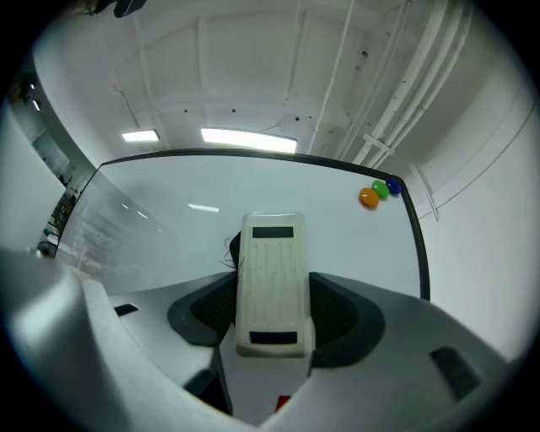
(1) Give me the difference in range between the surface at (x=175, y=251) and the eraser at pixel (x=271, y=283), the first being farther. [millimeters] Just the number.
Solution: 45
(2) Give me the difference in range between the surface at (x=161, y=183) and the small dark scribble at pixel (x=228, y=260), the first being farther. [millimeters] Just the number.
Solution: 64
(3) Give me the difference in range between the surface at (x=234, y=140) and the surface at (x=255, y=193), the first being farther. [millimeters] Just the number.
Solution: 1297
(4) Give me the difference in range between the surface at (x=325, y=210) and the surface at (x=309, y=276), the first being farther. [millimeters] Just the number.
Solution: 62
(5) What distance is the surface at (x=191, y=212) from the camera at? [millimeters] Just the number.
Solution: 157
(6) The surface at (x=161, y=183) is how far from the eraser at pixel (x=271, y=283)? [millimeters] Just the number.
Solution: 251
